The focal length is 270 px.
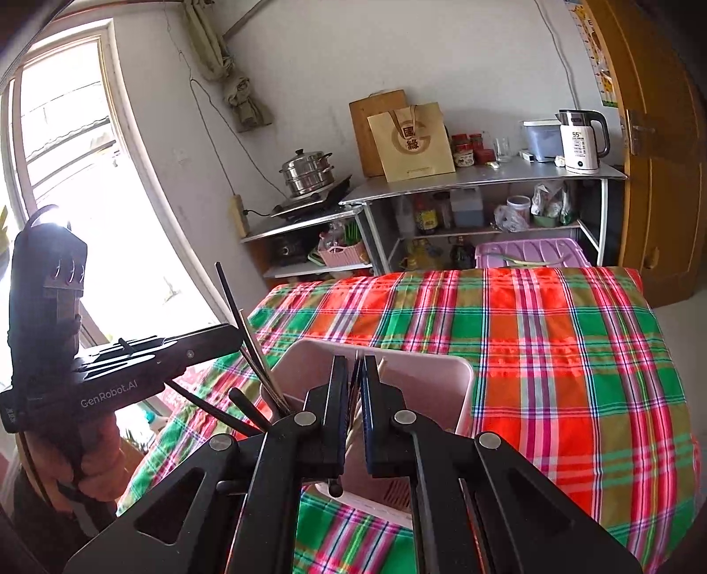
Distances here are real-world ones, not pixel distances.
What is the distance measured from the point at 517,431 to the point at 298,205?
1.212 m

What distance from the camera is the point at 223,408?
14.66 inches

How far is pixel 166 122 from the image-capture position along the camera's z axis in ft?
2.985

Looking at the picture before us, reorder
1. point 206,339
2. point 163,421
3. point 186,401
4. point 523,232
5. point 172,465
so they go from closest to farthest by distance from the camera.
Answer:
point 206,339
point 172,465
point 186,401
point 163,421
point 523,232

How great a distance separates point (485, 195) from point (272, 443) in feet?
4.735

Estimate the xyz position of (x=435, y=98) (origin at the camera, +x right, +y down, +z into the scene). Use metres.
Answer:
(0.415, -0.985, 1.041)

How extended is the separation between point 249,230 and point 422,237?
948mm

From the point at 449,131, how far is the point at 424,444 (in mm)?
1450

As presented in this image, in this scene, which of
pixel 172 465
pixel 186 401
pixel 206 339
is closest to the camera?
pixel 206 339

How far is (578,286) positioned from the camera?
31.9 centimetres

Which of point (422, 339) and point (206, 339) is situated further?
point (422, 339)

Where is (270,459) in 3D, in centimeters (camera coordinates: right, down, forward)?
(-2.1, 4.2, 5.9)

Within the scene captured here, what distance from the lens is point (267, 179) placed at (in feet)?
5.051

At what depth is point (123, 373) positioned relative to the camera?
8.1 cm

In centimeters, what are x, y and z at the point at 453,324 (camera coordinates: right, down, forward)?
(14.6, 4.0, 37.0)

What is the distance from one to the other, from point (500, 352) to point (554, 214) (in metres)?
1.170

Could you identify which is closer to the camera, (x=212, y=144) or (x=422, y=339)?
(x=422, y=339)

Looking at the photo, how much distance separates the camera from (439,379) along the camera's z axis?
172 millimetres

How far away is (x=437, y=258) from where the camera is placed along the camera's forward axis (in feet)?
4.859

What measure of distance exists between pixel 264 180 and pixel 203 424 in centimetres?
152.6

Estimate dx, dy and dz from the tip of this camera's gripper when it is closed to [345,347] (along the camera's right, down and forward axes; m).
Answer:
(-0.006, 0.003, 0.077)

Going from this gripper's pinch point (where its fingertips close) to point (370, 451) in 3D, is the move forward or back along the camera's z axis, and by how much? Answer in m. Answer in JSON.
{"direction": "back", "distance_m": 0.062}

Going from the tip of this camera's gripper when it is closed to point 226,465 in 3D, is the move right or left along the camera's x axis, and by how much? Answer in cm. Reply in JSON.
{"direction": "left", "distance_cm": 3.4}

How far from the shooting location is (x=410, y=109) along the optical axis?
2.972 feet

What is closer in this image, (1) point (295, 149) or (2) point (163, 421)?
(2) point (163, 421)

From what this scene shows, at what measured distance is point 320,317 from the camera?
49.4 centimetres

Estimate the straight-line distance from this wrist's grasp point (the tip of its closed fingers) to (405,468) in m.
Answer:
0.068
